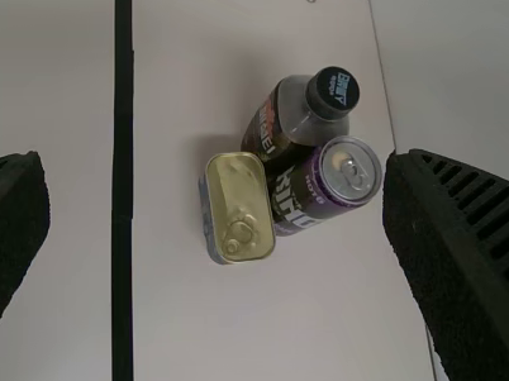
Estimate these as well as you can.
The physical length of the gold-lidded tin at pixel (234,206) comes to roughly 97mm.
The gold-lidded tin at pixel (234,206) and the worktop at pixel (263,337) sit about 129mm from each other.
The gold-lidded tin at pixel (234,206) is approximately 61mm in width.
